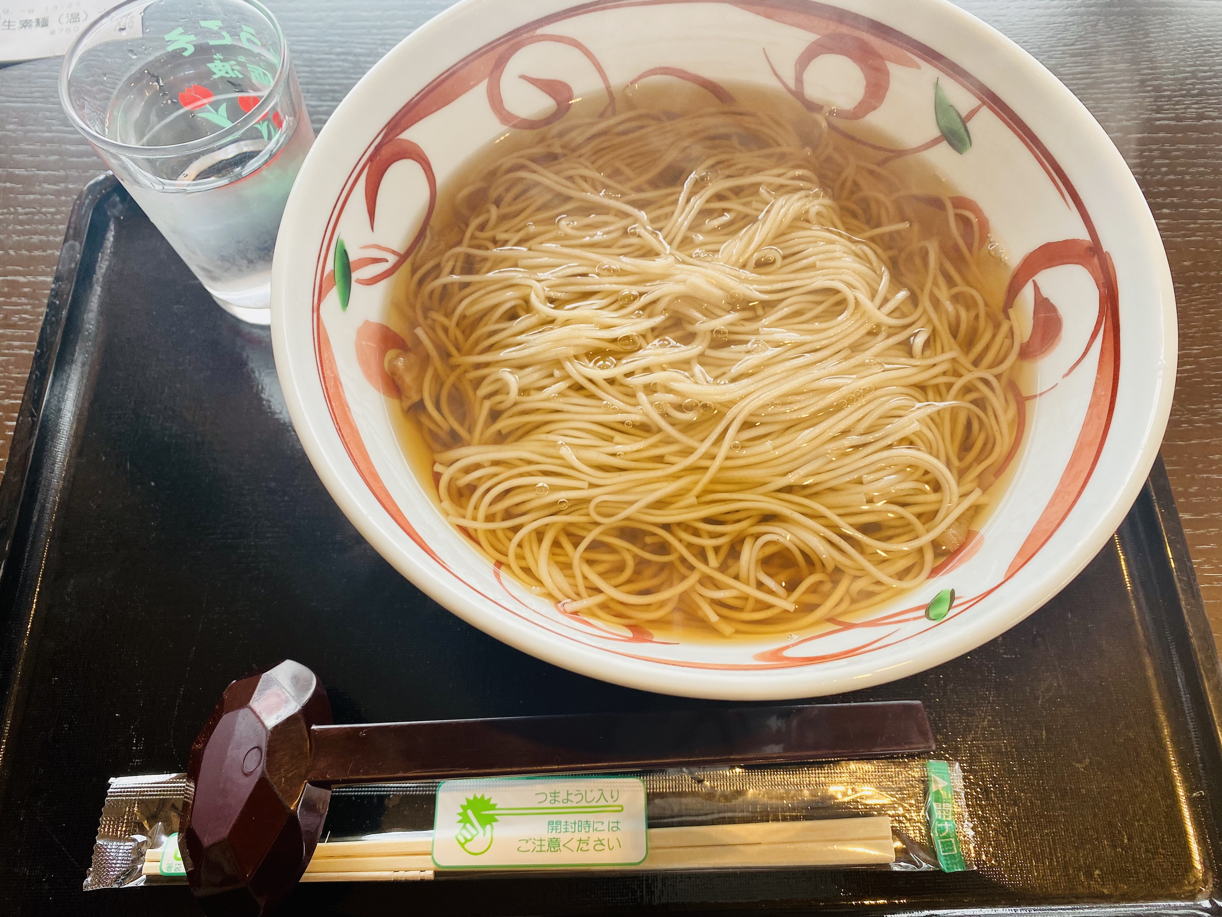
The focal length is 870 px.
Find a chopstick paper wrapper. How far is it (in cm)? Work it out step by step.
Pixel: (677, 827)
Edge pixels: (97, 845), (964, 814)
Size in the image = sqrt((964 - 97)^2 + (845 - 814)^2) = 868 px
Real size: about 23.1 cm
Depth = focal length * real size / size in the image = 870 * 23.1 / 868 = 23.2 cm
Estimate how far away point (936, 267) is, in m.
0.30
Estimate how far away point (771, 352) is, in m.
0.29
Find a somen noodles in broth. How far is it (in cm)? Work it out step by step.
Pixel: (709, 369)
Edge pixels: (401, 316), (1012, 418)
Size in the image = sqrt((1012 - 401)^2 + (418 - 316)^2) = 619 px
Real size: about 20.4 cm
Depth = focal length * real size / size in the image = 870 * 20.4 / 619 = 28.7 cm
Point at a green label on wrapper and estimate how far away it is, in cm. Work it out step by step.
Pixel: (943, 817)
Edge pixels: (934, 760), (952, 872)
Size in the image = sqrt((952 - 934)^2 + (872 - 760)^2) = 113 px
Real size: about 3.0 cm
Depth = focal length * real size / size in the image = 870 * 3.0 / 113 = 23.1 cm
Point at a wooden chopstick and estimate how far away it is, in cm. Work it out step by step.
Pixel: (662, 846)
Edge pixels: (143, 871), (889, 840)
Size in the image = sqrt((889 - 143)^2 + (871 - 840)^2) = 747 px
Real size: about 19.5 cm
Depth = focal length * real size / size in the image = 870 * 19.5 / 747 = 22.7 cm
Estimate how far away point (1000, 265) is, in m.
0.29
